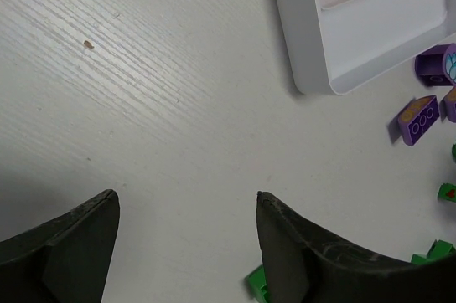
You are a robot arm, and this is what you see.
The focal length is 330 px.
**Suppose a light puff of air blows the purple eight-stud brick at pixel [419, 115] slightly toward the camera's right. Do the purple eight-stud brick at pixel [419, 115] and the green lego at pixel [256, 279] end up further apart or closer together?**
further apart

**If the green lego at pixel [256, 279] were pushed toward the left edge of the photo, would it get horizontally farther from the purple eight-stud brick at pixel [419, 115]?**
yes

